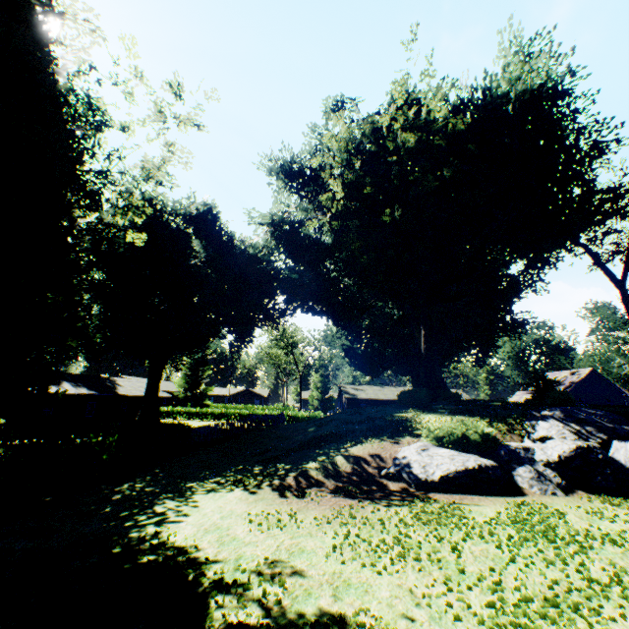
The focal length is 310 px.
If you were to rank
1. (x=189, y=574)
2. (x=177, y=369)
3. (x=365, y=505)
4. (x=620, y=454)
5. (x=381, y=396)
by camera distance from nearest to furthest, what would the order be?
1. (x=189, y=574)
2. (x=365, y=505)
3. (x=620, y=454)
4. (x=177, y=369)
5. (x=381, y=396)

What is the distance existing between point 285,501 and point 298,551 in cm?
315

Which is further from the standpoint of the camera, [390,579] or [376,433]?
[376,433]

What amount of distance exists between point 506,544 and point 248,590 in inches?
222

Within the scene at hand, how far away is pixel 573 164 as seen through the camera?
2130cm

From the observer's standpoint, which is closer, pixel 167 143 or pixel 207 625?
pixel 207 625

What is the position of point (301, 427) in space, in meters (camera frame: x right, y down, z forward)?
(-1.02, 8.68, 24.27)

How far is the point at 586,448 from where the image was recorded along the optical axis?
12156mm

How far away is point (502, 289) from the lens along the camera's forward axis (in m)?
36.6

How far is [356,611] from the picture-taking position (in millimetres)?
4457

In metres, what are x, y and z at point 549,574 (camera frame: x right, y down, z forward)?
(4.33, 4.79, 5.79)

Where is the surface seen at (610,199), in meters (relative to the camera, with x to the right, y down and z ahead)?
(21.21, -8.27, 22.52)

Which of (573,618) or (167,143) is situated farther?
(167,143)

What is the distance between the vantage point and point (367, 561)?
5.98 meters

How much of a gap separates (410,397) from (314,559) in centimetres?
1882

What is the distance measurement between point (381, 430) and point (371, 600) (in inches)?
473

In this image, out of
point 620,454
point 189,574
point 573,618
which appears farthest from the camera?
point 620,454

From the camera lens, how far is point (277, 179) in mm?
34000

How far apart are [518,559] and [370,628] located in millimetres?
4080

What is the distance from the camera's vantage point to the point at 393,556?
20.4ft

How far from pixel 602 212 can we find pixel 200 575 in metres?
31.6

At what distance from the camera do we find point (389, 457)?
518 inches

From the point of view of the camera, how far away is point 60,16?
10047mm
